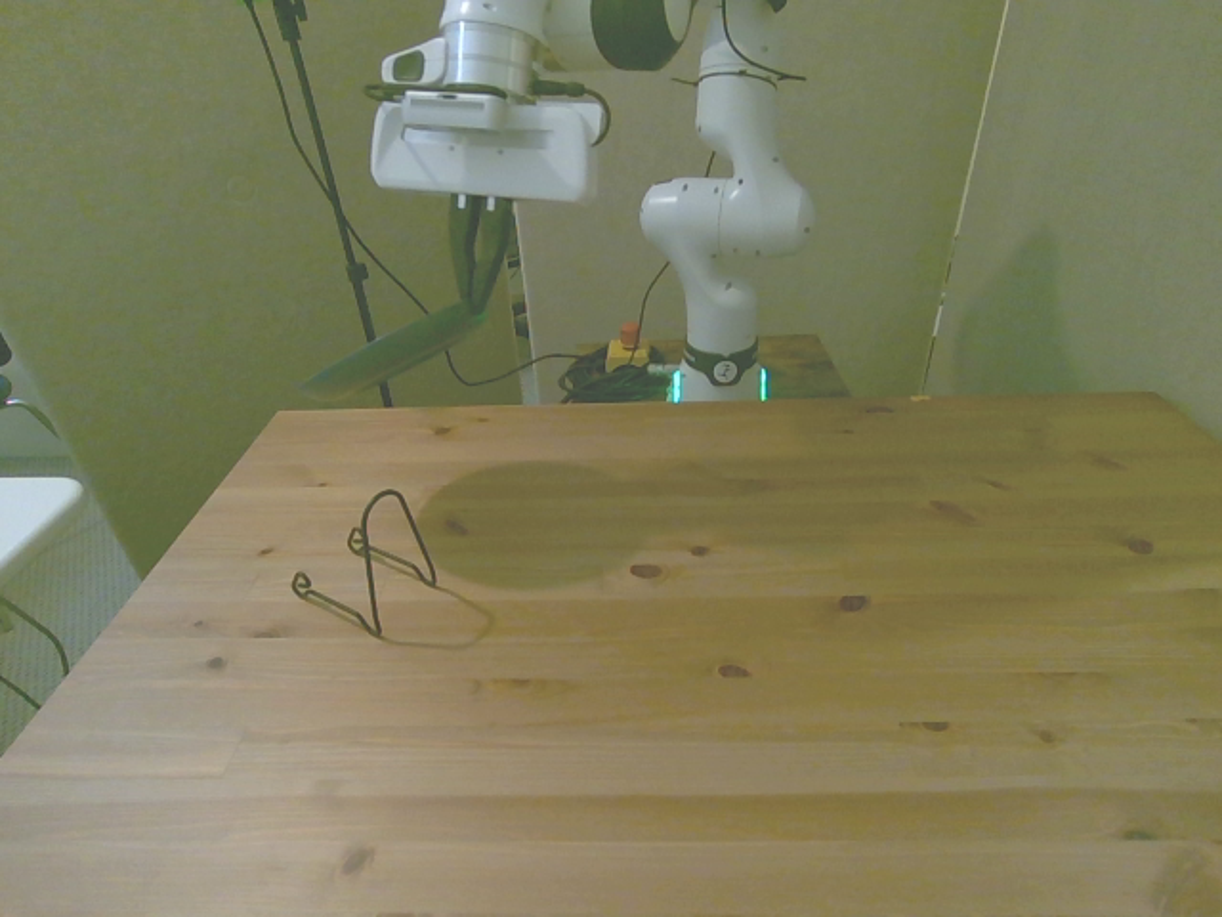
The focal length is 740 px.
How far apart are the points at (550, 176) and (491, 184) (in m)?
0.053
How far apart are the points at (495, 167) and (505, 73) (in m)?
0.071
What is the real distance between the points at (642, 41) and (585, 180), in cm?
13.4
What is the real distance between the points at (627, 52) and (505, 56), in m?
0.110
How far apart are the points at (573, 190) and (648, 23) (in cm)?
15.3
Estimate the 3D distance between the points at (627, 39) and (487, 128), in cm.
13.9
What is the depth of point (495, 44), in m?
0.583
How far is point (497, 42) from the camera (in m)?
0.583
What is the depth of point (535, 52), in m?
0.606
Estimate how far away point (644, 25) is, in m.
0.613
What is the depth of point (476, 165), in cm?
62.5
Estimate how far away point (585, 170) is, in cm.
60.4
